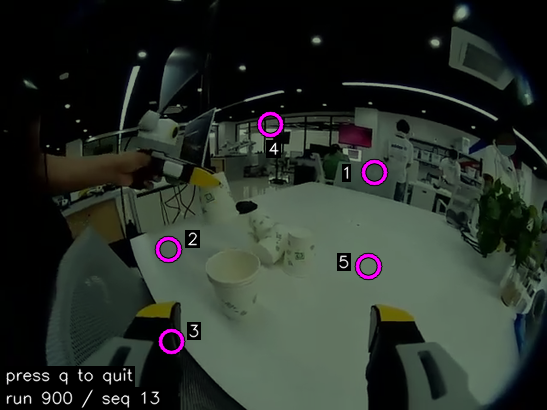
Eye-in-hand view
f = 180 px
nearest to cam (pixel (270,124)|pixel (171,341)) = Pixel (171,341)
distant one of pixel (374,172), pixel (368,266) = Pixel (374,172)
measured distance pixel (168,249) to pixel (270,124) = 5862 millimetres
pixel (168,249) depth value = 423 millimetres
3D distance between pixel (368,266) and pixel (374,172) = 913 millimetres
